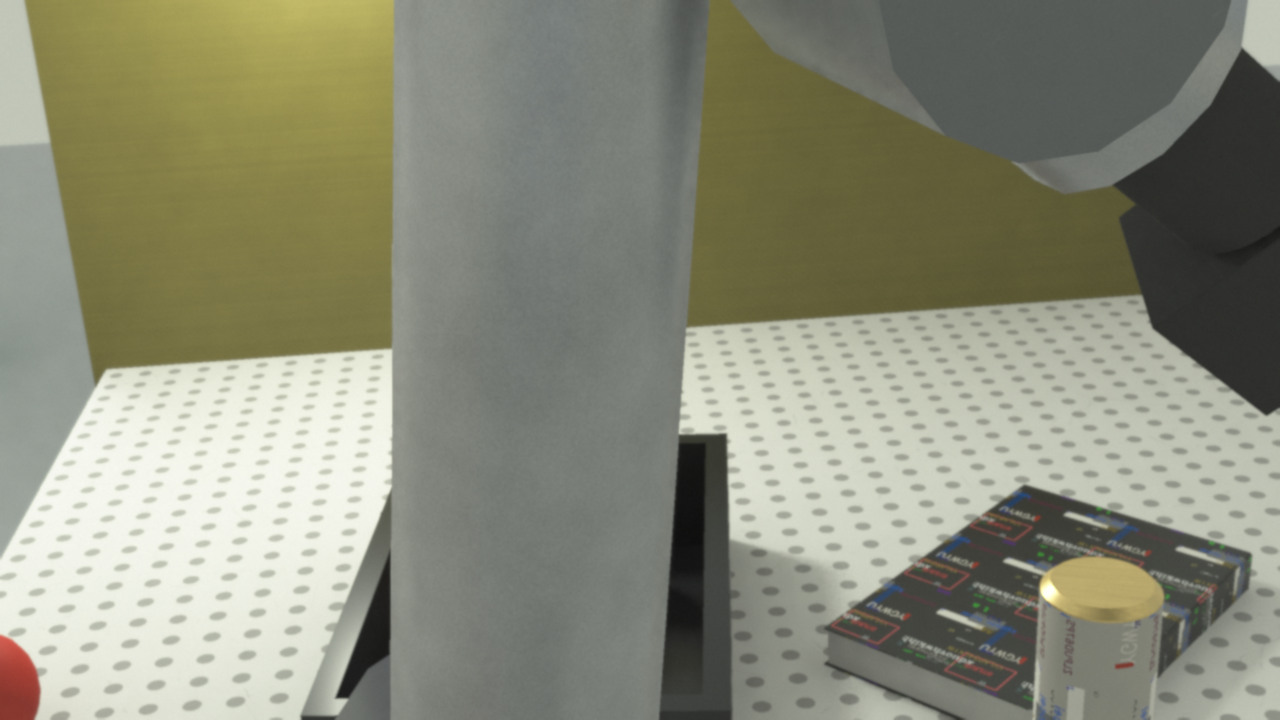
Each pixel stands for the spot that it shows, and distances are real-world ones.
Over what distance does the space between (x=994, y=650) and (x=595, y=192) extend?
0.58 m

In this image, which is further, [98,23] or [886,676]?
[98,23]

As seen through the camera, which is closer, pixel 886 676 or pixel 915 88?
pixel 915 88

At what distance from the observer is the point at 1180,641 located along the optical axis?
914 mm

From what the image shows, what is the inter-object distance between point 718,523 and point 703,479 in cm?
10.9

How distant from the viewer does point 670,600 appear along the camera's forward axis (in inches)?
39.05

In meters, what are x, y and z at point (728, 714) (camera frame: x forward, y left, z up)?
(0.761, -0.041, -0.162)

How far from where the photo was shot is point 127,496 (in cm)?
116.0

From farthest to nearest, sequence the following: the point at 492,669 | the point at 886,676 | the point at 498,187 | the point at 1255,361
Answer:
the point at 886,676, the point at 1255,361, the point at 492,669, the point at 498,187

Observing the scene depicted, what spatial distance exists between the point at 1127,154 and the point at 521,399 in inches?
6.86

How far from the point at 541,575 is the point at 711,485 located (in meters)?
0.56

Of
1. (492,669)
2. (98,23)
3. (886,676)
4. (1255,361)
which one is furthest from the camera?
(98,23)

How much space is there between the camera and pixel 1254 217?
46.5cm

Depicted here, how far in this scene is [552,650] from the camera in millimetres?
420

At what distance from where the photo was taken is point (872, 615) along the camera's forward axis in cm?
92.6

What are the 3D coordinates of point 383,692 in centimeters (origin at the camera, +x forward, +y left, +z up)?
(49.6, 7.7, -9.9)

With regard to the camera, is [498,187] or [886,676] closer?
[498,187]

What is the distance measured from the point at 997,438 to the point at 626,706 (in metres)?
0.79

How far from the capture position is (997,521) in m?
1.02

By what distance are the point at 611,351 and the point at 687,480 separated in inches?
25.37

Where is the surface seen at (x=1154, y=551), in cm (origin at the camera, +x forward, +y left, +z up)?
(97.9, -30.3, -11.3)

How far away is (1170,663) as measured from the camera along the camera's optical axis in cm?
91.0

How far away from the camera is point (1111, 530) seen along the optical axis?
100.4 cm
